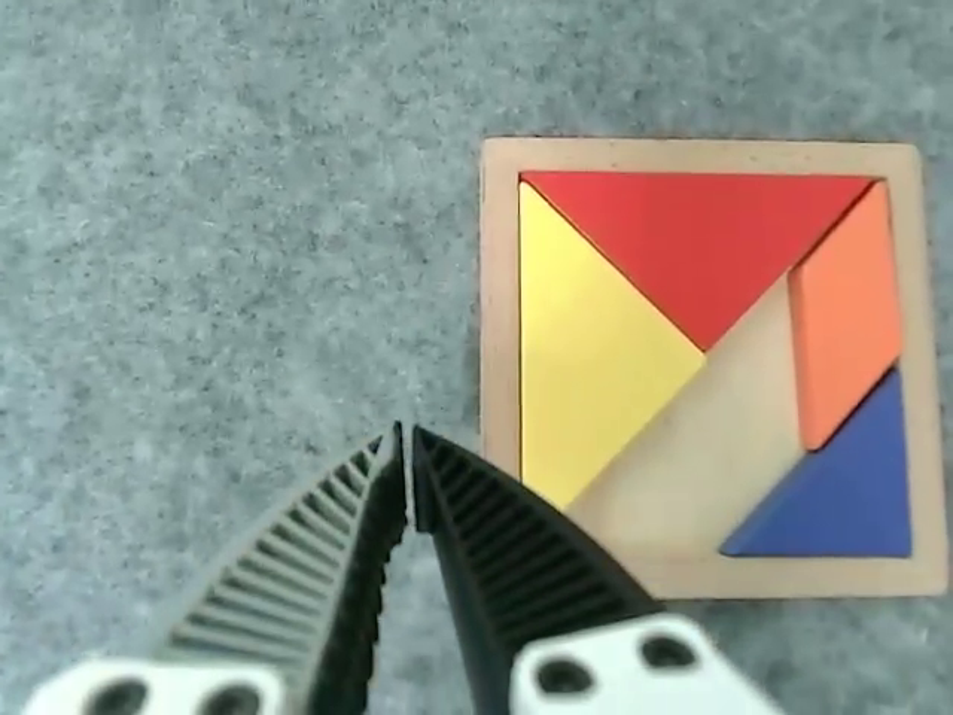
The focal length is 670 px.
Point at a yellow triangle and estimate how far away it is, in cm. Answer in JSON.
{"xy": [584, 353], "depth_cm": 17.5}
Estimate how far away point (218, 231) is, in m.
0.19
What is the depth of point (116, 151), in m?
0.19
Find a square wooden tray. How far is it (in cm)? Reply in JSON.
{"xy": [499, 343], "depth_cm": 17.6}
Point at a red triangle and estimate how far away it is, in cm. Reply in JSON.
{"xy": [688, 240], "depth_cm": 17.9}
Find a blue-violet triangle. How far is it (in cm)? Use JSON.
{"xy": [837, 496], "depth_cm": 17.5}
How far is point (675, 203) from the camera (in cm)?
18.0
